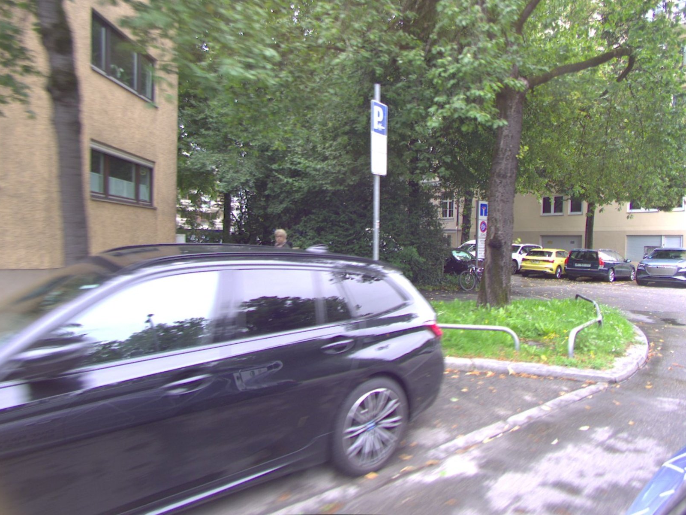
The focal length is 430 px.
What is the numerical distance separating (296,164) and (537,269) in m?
13.9

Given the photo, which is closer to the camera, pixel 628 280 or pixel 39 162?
pixel 39 162

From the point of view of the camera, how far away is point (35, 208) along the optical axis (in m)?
7.95

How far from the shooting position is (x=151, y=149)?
1166 cm

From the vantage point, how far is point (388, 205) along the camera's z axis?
13.5 meters

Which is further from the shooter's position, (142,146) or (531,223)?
(531,223)

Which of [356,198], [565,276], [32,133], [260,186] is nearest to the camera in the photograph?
[32,133]

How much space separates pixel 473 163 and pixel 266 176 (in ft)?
29.5

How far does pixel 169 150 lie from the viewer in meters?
12.7

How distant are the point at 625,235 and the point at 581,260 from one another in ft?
35.9

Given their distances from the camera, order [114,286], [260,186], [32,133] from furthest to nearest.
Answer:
[260,186] > [32,133] > [114,286]

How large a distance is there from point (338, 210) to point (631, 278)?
15652mm

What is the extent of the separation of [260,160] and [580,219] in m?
24.0

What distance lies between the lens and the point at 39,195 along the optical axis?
8.04 m

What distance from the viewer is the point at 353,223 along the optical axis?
13.1m

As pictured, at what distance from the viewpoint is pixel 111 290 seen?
2.05 meters

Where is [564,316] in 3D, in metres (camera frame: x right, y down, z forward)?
(3.65, 0.94, 7.10)

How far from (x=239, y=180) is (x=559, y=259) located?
15585 millimetres

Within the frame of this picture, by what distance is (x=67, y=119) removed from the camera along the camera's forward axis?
14.2 ft

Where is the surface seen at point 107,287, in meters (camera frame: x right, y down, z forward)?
(-1.14, 0.14, 2.04)

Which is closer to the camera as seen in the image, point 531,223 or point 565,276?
point 565,276

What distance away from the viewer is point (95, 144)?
31.3ft

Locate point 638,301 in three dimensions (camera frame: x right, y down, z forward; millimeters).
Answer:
(8222, 1162, 12004)
